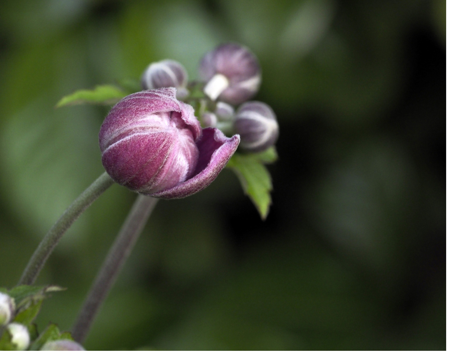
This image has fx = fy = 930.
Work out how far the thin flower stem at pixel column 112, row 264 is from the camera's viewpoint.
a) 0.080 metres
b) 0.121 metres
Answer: b
